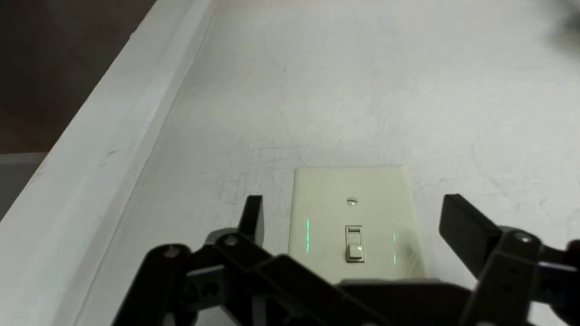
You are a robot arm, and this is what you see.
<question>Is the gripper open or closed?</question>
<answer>The gripper is open.</answer>
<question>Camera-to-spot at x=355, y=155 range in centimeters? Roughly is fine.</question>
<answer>25</answer>
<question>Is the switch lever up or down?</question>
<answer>The lever is pointing toward the bottom of the photo, so it looks down.</answer>
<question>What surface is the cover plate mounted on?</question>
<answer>A white painted wall.</answer>
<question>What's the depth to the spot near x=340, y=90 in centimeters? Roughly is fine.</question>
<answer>29</answer>
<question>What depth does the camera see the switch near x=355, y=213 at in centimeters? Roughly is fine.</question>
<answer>21</answer>
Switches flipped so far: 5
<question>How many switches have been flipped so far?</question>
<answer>5 switches.</answer>
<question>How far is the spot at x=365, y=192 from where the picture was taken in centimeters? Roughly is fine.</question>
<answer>22</answer>
